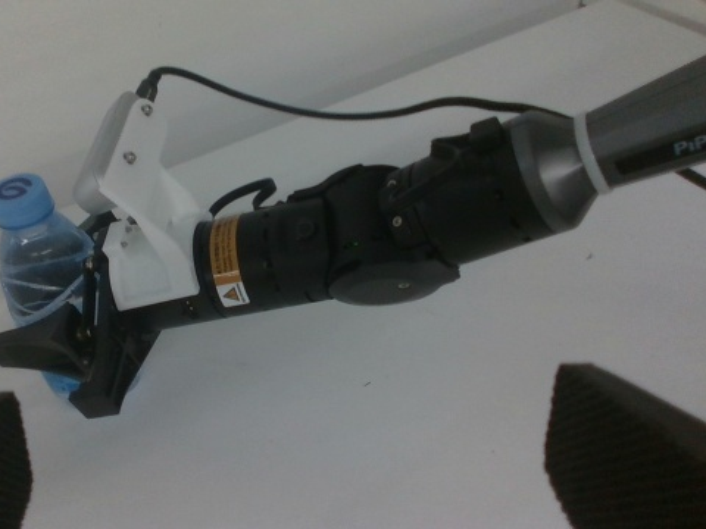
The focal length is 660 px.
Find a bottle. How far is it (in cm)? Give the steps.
Pixel: (44, 249)
Opposite edges: (31, 175), (54, 310)
Apparent span = sqrt((54 - 31)^2 + (310 - 175)^2) = 137 px
Actual span: about 7.7 cm
Distance from the camera = focal length * actual span / apparent span = 660 * 7.7 / 137 = 37.1 cm
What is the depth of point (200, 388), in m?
0.477
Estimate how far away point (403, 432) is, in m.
0.451
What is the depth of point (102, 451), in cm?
44.5
